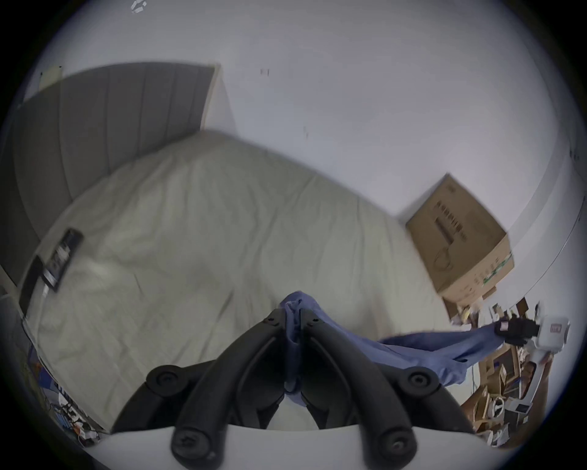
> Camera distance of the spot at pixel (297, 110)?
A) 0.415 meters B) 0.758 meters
B
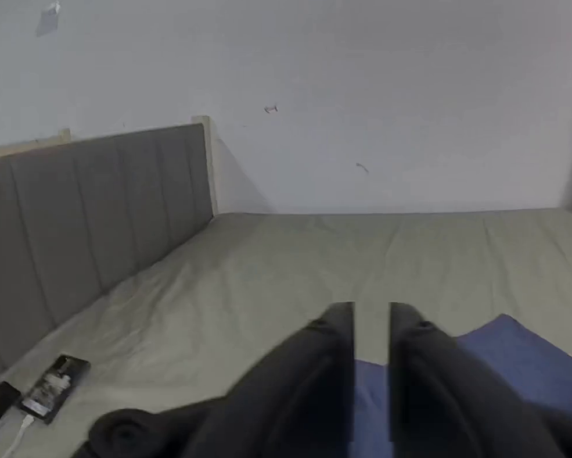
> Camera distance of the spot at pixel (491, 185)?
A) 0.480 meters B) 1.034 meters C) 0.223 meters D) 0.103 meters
B
